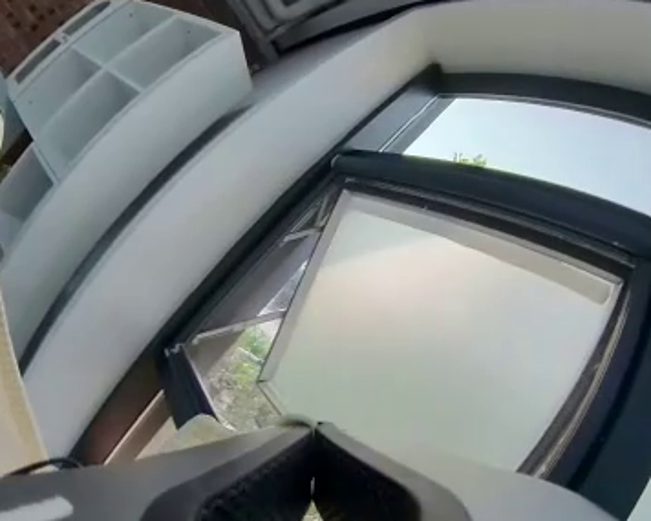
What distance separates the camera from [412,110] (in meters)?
1.072

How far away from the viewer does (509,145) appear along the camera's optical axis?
78.0 centimetres

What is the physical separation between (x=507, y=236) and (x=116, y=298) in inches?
39.01

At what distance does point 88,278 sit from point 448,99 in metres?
1.485

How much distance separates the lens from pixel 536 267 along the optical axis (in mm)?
514

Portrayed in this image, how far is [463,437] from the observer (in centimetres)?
44.4

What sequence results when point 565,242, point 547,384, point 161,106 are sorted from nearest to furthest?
1. point 547,384
2. point 565,242
3. point 161,106

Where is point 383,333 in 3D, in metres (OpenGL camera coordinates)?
(0.149, -0.186, -0.690)

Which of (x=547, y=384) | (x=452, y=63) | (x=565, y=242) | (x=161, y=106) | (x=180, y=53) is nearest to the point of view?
(x=547, y=384)

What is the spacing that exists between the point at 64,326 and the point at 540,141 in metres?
1.482

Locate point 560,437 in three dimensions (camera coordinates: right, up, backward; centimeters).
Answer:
(35.4, -25.2, -29.2)

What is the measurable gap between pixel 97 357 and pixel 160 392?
0.771 ft

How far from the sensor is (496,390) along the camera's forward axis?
0.453 m

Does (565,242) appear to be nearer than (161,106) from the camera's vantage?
Yes

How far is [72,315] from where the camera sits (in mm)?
572

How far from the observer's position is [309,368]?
0.804 meters

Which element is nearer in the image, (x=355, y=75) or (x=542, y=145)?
(x=542, y=145)

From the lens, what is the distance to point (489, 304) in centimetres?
55.0

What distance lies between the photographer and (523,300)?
1.656 feet

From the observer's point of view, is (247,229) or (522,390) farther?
(247,229)

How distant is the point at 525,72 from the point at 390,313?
1.070 m

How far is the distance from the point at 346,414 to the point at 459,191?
62.2cm

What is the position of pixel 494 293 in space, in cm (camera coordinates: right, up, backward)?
(36.9, -6.5, -55.1)
